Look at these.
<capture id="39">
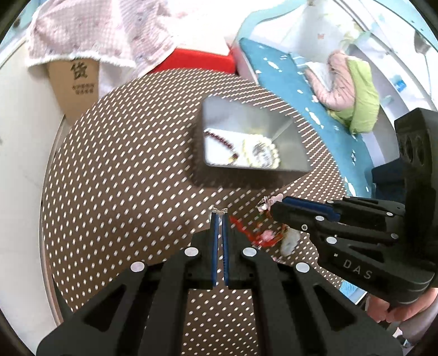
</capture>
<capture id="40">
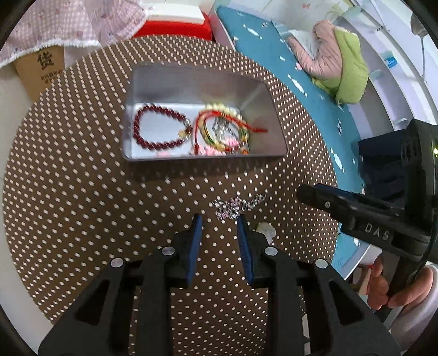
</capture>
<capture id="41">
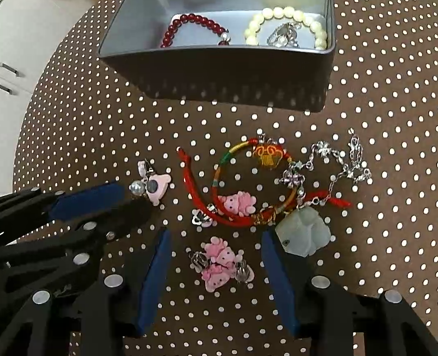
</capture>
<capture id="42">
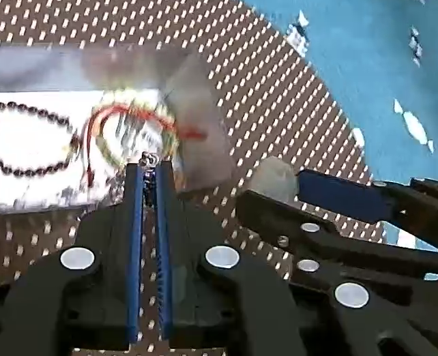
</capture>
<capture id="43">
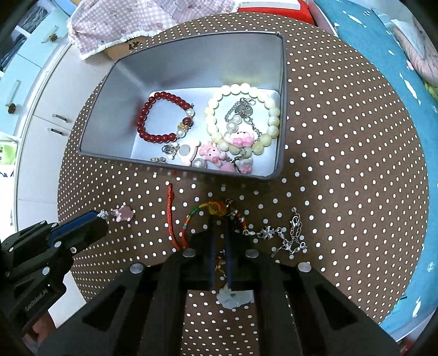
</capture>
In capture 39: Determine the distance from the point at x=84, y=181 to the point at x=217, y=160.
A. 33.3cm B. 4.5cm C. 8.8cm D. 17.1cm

D

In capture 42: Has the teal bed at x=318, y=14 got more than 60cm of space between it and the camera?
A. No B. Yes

B

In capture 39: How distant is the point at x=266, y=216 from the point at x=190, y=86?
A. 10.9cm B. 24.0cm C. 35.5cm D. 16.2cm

B

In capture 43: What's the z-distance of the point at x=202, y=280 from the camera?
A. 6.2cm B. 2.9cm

A

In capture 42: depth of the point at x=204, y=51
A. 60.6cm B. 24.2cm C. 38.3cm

C

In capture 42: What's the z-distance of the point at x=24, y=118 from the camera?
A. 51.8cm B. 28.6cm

B

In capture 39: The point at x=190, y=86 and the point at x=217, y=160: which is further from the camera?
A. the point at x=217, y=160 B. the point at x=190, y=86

B

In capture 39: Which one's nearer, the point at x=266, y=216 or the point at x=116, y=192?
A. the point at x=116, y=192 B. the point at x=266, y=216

A

